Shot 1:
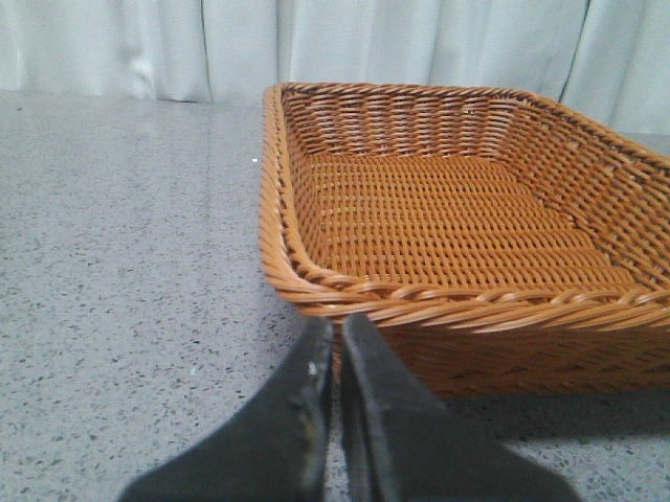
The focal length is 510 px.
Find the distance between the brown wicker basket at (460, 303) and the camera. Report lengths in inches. About 6.0 in
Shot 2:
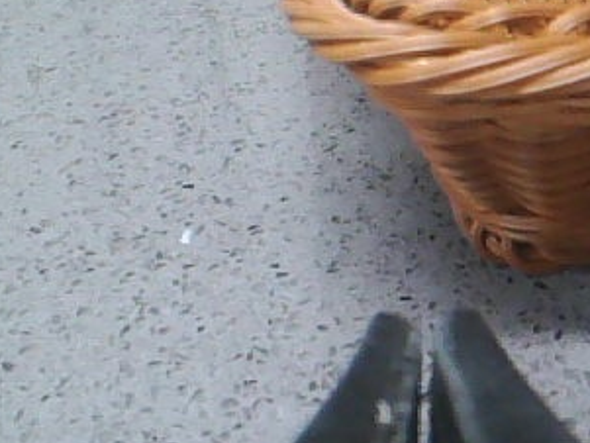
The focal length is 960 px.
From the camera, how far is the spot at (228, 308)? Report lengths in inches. About 7.7 in
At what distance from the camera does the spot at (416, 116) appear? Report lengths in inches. About 5.8 in
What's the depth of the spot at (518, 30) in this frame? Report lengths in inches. About 5.4 in
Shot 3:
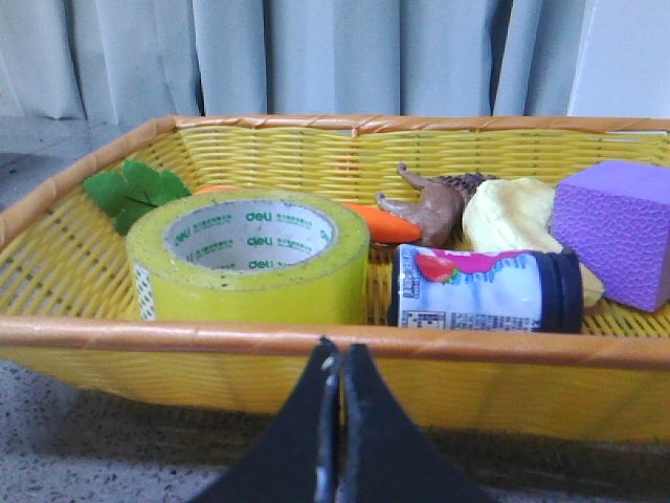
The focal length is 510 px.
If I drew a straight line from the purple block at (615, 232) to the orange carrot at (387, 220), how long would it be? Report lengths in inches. About 4.8 in
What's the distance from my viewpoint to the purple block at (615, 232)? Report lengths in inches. About 10.5 in
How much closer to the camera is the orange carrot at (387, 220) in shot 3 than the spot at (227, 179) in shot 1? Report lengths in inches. 3.8 in
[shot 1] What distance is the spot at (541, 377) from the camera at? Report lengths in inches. About 7.9 in
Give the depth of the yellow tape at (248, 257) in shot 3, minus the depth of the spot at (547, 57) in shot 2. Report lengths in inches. 6.3 in
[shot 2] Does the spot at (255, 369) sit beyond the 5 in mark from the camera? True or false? True
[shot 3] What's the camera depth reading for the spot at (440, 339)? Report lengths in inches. About 5.7 in
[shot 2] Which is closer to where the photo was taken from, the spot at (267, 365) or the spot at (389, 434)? The spot at (389, 434)
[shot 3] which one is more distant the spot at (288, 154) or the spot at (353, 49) The spot at (353, 49)
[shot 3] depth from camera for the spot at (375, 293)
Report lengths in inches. About 11.6 in
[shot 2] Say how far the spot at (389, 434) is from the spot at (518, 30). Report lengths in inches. About 3.0 in
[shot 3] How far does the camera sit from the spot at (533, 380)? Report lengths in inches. About 6.0 in
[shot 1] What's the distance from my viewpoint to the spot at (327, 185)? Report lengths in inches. About 15.0 in
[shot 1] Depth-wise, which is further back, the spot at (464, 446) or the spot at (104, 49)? The spot at (104, 49)
